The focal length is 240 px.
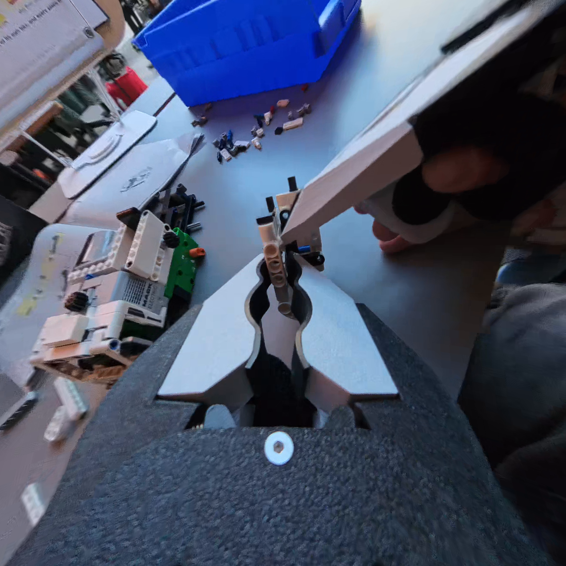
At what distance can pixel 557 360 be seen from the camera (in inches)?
8.21

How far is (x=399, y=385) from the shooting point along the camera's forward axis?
6.6 centimetres

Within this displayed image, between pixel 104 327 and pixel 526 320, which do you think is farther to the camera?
pixel 526 320

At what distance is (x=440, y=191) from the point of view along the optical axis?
3.65 inches

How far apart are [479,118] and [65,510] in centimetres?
14.7

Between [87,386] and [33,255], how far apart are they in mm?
259

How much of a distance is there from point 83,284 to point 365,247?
21.0 centimetres

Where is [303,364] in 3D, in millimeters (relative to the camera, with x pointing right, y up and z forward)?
(6, -25, 72)

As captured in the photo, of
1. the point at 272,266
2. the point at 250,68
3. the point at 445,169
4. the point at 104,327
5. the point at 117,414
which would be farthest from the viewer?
the point at 250,68

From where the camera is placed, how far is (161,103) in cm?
50.5

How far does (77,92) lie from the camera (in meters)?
2.594

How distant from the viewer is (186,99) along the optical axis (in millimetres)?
417

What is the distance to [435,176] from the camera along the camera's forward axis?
8.9 cm

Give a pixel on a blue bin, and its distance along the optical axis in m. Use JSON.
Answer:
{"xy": [245, 52], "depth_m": 0.308}

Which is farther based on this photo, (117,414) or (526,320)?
(526,320)

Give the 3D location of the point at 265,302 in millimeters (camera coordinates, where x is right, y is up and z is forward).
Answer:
(-8, -9, 113)

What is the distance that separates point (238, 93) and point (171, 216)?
25.9cm

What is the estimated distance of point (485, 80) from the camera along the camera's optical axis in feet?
0.223
